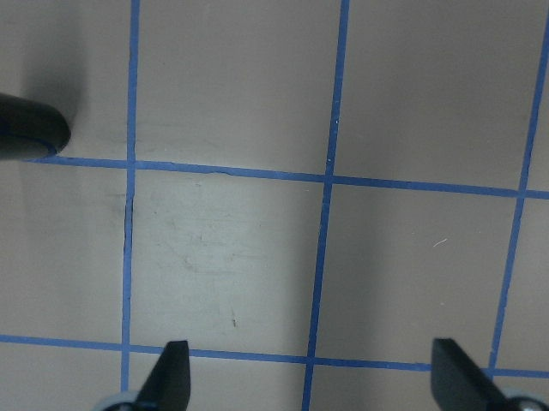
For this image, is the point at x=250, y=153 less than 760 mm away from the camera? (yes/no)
yes
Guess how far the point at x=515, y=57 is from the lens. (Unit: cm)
Approximately 47 cm.
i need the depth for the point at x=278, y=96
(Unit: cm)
47 cm, roughly.
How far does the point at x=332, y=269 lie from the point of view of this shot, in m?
0.50 m, roughly.
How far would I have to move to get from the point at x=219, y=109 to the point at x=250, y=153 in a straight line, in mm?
65 mm
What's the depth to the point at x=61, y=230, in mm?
491 mm or so.
